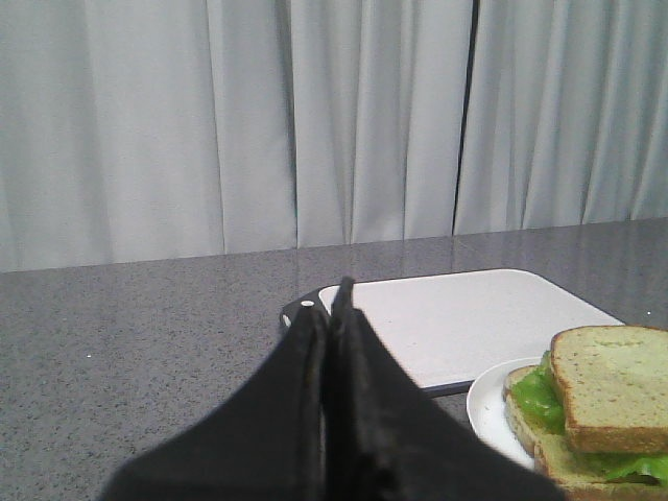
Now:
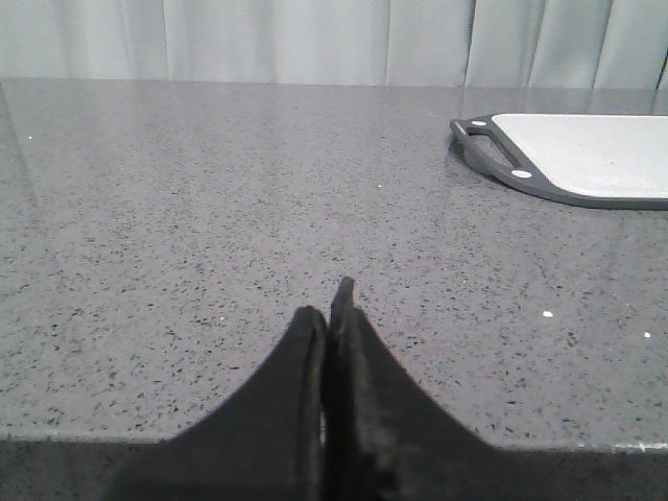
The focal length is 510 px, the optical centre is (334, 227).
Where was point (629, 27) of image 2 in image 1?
[423, 191]
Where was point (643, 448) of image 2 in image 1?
out of view
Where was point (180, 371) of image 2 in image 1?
out of view
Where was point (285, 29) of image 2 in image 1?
[119, 213]
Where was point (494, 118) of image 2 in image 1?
[320, 293]
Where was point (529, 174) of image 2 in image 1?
hidden
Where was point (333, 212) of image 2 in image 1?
hidden
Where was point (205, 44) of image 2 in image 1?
[32, 233]
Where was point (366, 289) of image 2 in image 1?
out of view
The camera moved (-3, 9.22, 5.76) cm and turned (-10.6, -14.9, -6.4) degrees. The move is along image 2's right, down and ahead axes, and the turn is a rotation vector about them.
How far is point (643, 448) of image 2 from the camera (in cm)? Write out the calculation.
In image 1: out of view, so can't triangulate
Depth by eye ≈ 18.3 cm
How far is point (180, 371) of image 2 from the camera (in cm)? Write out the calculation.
In image 1: out of view, so can't triangulate
Depth by eye ≈ 21.4 cm
